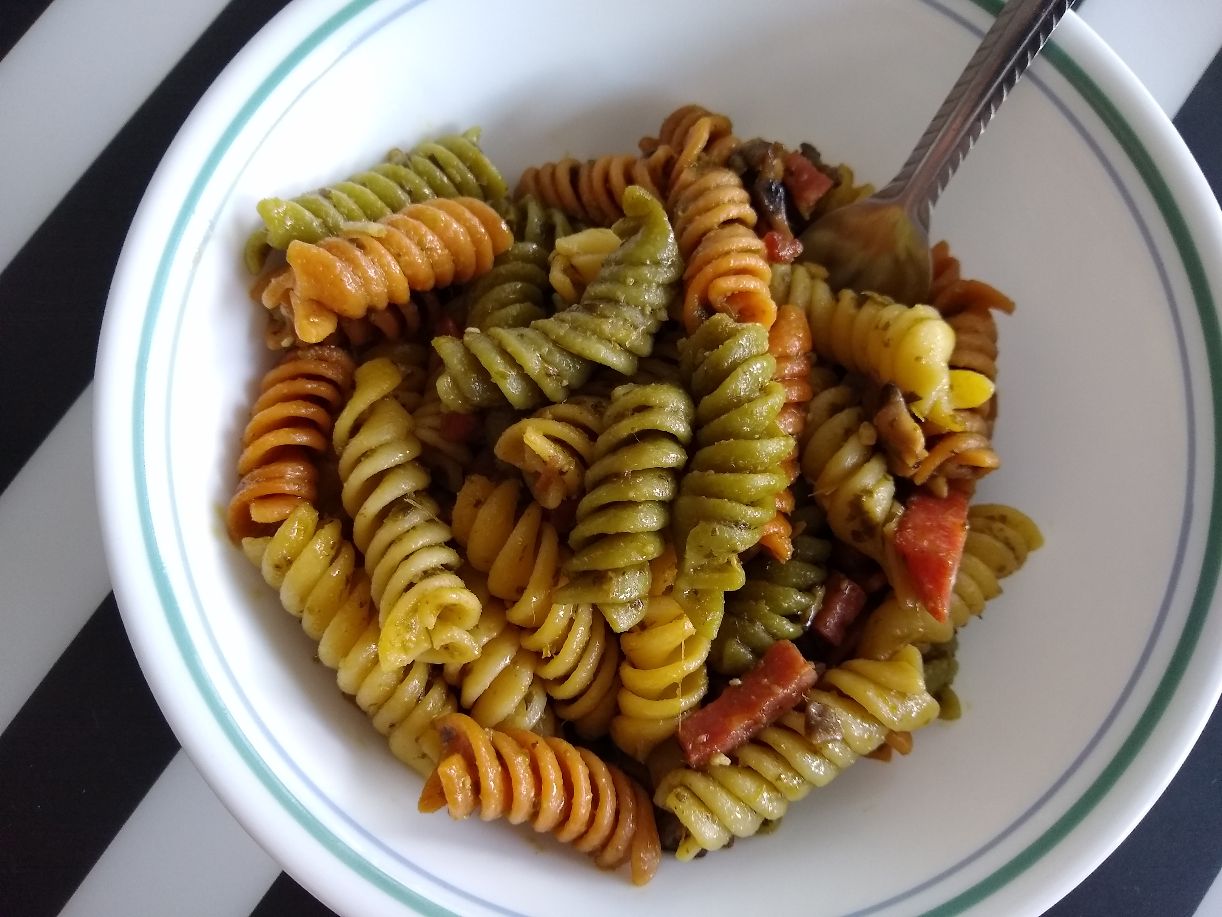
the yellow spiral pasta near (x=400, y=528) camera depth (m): 0.19
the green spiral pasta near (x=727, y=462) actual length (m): 0.04
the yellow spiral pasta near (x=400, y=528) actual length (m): 0.04
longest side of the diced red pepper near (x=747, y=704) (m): 0.02
